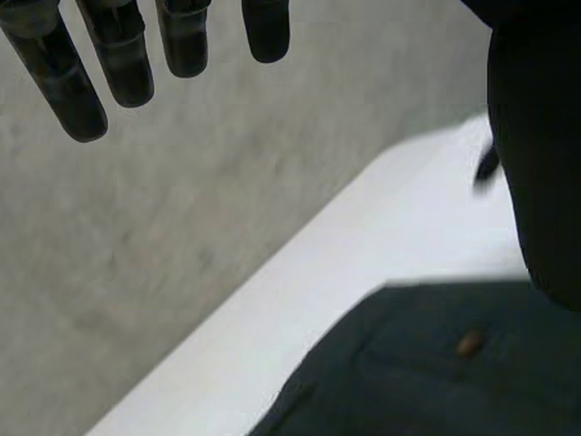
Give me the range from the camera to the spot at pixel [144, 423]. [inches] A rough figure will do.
Its depth is about 22 inches.
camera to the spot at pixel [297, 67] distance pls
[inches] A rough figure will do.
Close to 35 inches.
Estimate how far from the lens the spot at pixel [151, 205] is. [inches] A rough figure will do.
It's roughly 28 inches from the lens.
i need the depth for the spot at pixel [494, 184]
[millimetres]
It's about 586 millimetres away.
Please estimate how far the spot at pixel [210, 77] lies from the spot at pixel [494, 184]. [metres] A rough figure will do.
roughly 0.44 metres
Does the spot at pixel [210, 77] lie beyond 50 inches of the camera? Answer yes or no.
no
